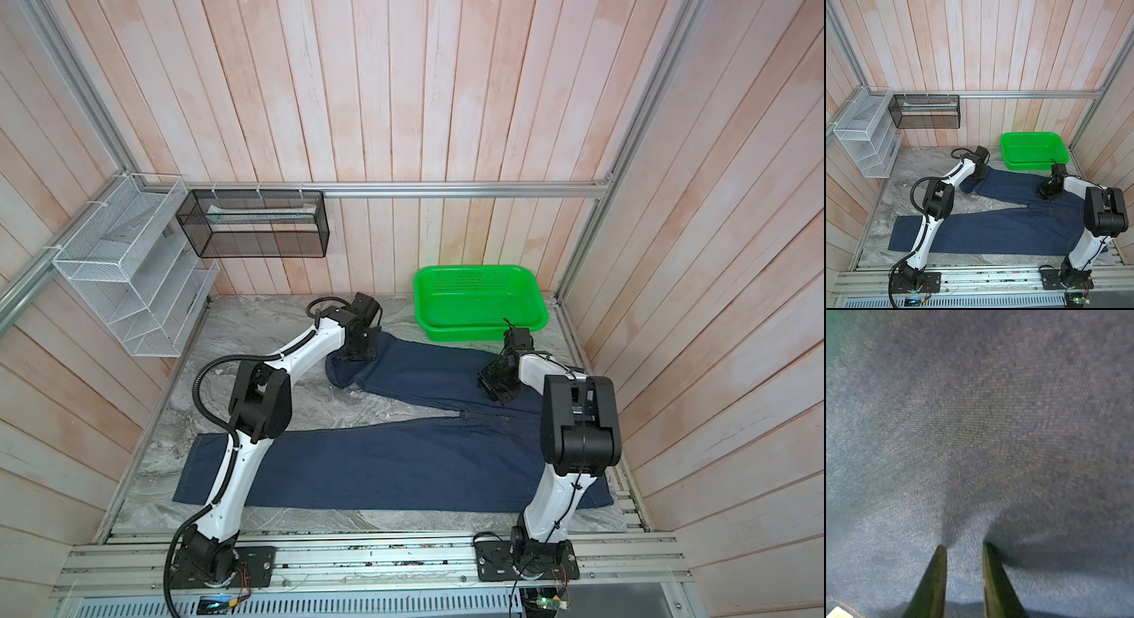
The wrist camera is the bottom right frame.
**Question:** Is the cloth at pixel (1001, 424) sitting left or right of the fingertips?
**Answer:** right

